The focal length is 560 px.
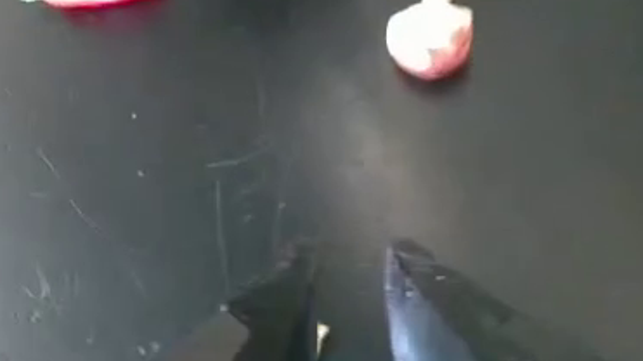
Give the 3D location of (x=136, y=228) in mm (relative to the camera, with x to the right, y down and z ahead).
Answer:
(-65, 17, 194)

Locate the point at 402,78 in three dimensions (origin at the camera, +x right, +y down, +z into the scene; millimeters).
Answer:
(28, -35, 192)

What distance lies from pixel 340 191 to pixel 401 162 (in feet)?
0.07

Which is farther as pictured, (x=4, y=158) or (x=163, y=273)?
(x=4, y=158)

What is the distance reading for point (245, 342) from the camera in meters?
0.07

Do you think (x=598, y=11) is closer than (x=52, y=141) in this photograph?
Yes

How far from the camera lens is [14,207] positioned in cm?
20.6

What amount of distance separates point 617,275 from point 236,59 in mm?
144

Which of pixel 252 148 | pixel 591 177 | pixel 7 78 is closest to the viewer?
pixel 591 177

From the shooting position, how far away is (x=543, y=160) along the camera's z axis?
0.17 metres

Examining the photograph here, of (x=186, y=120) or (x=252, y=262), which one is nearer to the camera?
(x=252, y=262)

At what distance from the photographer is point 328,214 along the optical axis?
183mm

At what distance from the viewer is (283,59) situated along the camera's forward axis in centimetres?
20.4

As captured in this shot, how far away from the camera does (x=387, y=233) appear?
0.582 feet

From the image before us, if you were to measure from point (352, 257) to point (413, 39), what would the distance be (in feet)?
0.24

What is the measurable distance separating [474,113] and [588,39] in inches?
1.76

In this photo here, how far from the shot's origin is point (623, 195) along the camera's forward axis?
0.551 ft

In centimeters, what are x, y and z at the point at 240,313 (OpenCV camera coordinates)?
(-1.1, 1.7, 7.2)

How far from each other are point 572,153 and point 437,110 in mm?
44

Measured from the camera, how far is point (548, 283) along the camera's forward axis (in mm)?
164

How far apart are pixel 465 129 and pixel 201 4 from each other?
0.371 feet

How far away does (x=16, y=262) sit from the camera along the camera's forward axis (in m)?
0.20

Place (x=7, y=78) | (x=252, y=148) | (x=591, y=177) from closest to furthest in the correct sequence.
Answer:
1. (x=591, y=177)
2. (x=252, y=148)
3. (x=7, y=78)
